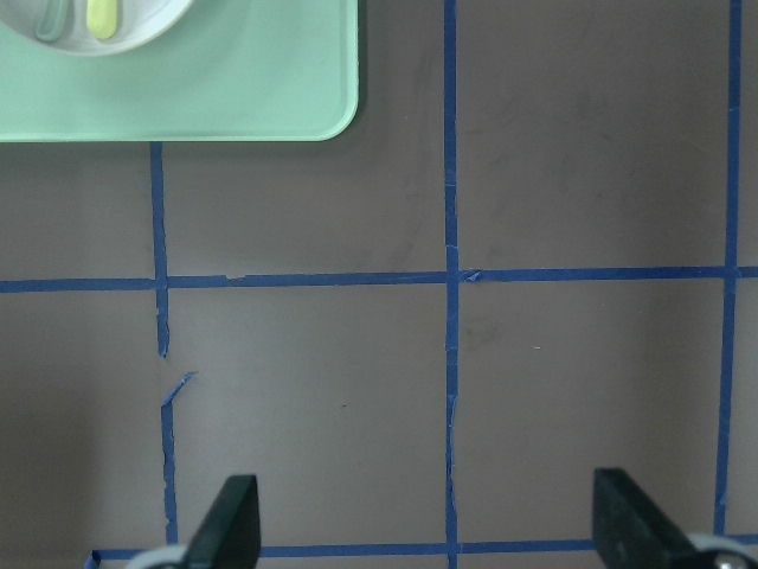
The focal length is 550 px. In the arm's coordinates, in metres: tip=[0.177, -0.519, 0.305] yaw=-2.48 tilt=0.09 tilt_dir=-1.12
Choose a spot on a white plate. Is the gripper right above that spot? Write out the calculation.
White plate: pixel (135, 26)
Where the gripper would land: (392, 350)
Offset right in the picture ~ -0.201 m
Offset up in the picture ~ 0.266 m
Picture right, in the arm's axes = (cos(yaw), sin(yaw)) = (cos(-2.48), sin(-2.48)) = (-0.789, -0.614)
Picture up, in the arm's axes = (-sin(yaw), cos(yaw)) = (0.614, -0.789)
Move = offset right * picture right + offset up * picture up = -0.201 * (-0.789, -0.614) + 0.266 * (0.614, -0.789) = (0.322, -0.086) m
Goal = tip + move = (0.177, -0.519) + (0.322, -0.086) = (0.499, -0.605) m
Length of the move = sqrt(0.322**2 + (-0.086)**2) = 0.333 m
Lined up (within 0.02 m)? 0.333 >= 0.02, so no
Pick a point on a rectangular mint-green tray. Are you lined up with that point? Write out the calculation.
Rectangular mint-green tray: pixel (245, 70)
Where the gripper would land: (392, 350)
Offset right in the picture ~ -0.114 m
Offset up in the picture ~ 0.231 m
Picture right, in the arm's axes = (cos(yaw), sin(yaw)) = (cos(-2.48), sin(-2.48)) = (-0.789, -0.614)
Picture up, in the arm's axes = (-sin(yaw), cos(yaw)) = (0.614, -0.789)
Move = offset right * picture right + offset up * picture up = -0.114 * (-0.789, -0.614) + 0.231 * (0.614, -0.789) = (0.232, -0.112) m
Goal = tip + move = (0.177, -0.519) + (0.232, -0.112) = (0.409, -0.631) m
Length of the move = sqrt(0.232**2 + (-0.112)**2) = 0.258 m
Lined up (within 0.02 m)? 0.258 >= 0.02, so no
